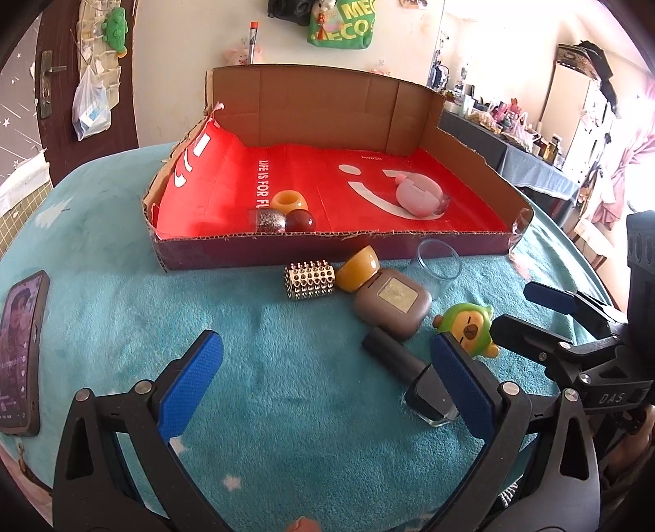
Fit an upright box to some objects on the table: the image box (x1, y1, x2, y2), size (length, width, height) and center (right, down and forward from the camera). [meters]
gold studded cylinder: [285, 260, 335, 300], [0.032, 0.018, 0.022], [-0.012, 0.012, 0.170] m

